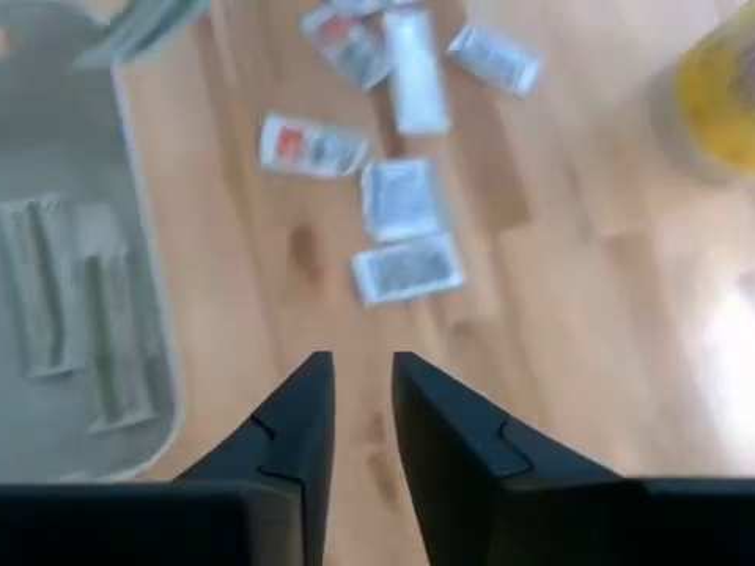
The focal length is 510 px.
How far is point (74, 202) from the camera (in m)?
0.263
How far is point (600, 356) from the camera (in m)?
0.312
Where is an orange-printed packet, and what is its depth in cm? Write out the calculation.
Pixel: (305, 148)
Opposite edges: (261, 138), (361, 161)
Span in the image = sqrt((361 - 261)**2 + (161 - 138)**2) = 103 px
Actual span ~ 6.1 cm
Distance from the camera = focal length * actual span / span in the image = 510 * 6.1 / 103 = 30.2 cm
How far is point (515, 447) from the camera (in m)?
0.065
